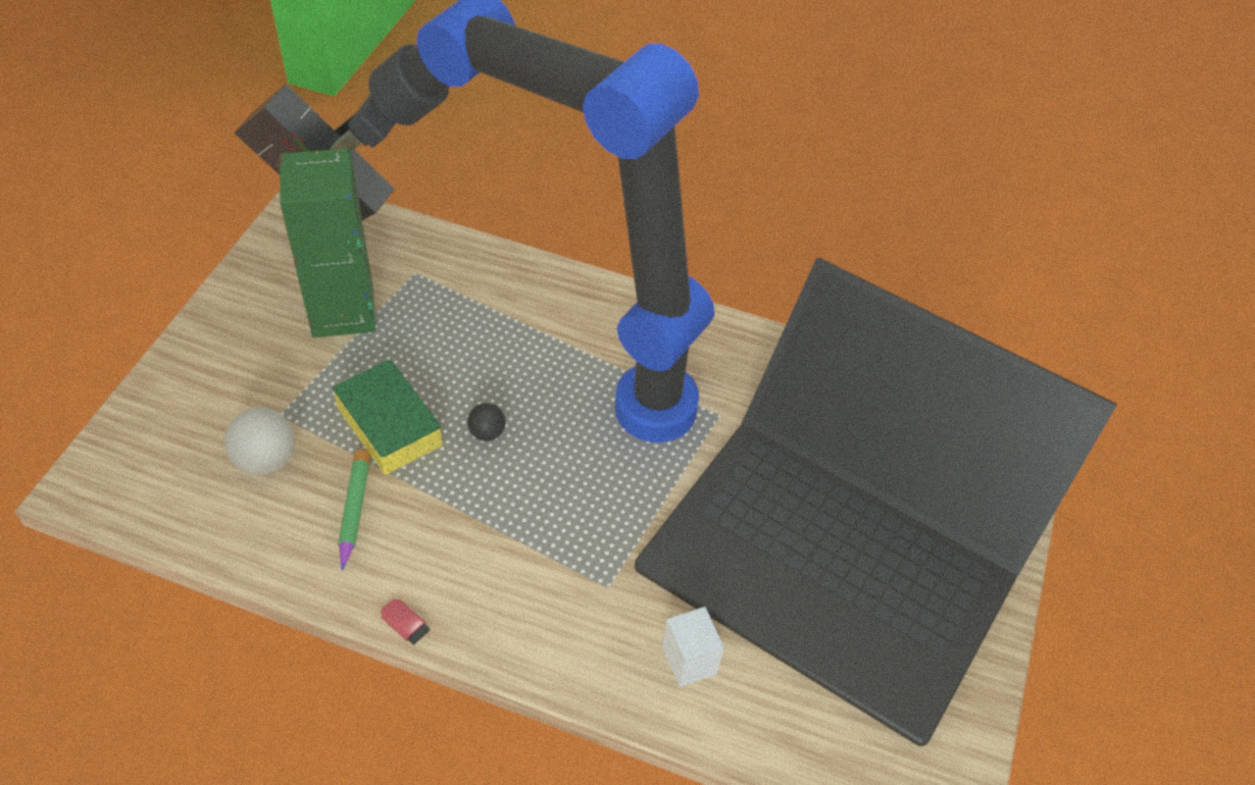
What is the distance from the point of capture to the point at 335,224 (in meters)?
1.192

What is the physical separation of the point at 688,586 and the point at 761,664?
9.9 cm

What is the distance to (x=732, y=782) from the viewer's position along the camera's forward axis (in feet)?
3.406

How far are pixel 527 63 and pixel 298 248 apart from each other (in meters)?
0.320

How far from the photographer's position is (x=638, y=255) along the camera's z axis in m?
1.082

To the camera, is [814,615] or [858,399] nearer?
[814,615]

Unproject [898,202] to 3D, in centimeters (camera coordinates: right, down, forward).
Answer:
(57.1, -39.9, 252.3)

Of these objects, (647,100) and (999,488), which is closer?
(647,100)

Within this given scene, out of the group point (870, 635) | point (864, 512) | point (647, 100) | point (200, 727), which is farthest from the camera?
point (200, 727)

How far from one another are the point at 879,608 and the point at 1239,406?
1.427 metres

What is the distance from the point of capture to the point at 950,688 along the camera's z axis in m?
1.088

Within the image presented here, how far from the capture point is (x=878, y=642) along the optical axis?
43.83 inches

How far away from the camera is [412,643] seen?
1.096 m

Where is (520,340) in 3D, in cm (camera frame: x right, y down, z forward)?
(-11.9, -5.8, 133.2)

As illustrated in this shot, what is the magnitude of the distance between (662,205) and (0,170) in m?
1.945

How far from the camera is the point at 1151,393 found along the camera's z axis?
223.6cm

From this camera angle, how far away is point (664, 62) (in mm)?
971

